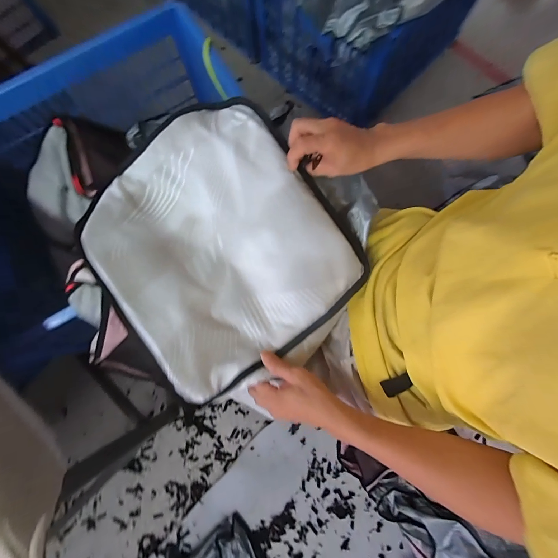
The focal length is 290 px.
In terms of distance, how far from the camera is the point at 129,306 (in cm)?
40.0

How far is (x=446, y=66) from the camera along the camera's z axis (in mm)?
1349

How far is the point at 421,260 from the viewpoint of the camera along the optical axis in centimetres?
39.7

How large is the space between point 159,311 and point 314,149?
314 mm

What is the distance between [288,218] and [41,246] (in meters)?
0.855

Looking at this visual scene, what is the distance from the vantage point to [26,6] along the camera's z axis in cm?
121.0

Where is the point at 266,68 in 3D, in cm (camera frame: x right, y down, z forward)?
(-5.4, -94.5, 128.6)

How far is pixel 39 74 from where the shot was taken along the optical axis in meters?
0.705

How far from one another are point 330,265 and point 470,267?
181mm

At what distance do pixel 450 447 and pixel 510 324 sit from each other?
188 mm

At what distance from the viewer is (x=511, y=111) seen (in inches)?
15.11

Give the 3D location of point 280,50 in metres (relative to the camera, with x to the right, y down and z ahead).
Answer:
(0.007, -0.953, 1.191)

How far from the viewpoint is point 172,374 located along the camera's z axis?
0.405 meters

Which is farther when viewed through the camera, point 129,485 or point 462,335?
point 129,485

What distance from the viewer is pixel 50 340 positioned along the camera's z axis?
725 mm

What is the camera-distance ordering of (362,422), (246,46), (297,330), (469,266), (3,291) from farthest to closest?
1. (246,46)
2. (3,291)
3. (297,330)
4. (362,422)
5. (469,266)

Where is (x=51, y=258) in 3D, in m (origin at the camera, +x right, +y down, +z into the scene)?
(-0.700, -0.062, 0.881)

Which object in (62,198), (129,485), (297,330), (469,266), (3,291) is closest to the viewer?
(469,266)

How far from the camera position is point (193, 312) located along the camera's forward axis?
43.4 cm

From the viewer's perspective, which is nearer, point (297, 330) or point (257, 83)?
point (297, 330)

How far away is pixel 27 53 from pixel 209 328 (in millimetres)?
1663

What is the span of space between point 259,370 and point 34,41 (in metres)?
1.787

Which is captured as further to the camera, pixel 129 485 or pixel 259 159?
pixel 129 485
